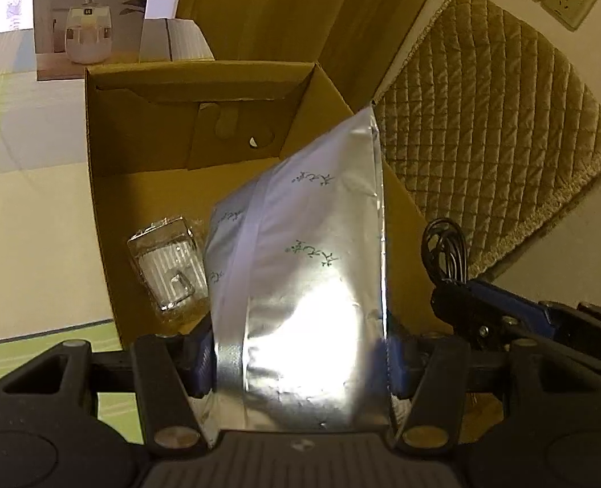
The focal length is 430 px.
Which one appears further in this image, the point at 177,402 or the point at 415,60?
the point at 415,60

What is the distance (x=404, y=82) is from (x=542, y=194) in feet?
1.144

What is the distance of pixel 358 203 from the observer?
0.136 m

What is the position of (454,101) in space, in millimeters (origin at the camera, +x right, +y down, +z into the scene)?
(271, -247, 684)

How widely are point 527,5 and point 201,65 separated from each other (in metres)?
0.589

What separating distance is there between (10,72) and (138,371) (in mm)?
518

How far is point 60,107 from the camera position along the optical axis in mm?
407

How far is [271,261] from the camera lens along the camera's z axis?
0.129 meters

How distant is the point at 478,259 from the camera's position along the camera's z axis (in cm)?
67.7

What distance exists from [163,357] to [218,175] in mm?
351

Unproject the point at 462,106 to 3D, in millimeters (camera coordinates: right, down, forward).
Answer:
(281, -235, 670)

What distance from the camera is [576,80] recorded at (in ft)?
1.637

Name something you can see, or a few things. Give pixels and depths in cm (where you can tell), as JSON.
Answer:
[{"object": "silver foil pouch", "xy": [310, 272], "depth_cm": 12.6}, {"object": "cardboard box", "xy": [150, 192], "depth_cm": 38.6}, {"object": "clear plastic packet", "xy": [167, 266]}]

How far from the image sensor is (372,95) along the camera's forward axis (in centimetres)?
94.4

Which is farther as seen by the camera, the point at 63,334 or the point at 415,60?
the point at 415,60

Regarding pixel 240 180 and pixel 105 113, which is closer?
pixel 105 113

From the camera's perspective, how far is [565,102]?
20.34 inches

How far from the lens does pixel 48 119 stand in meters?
0.392
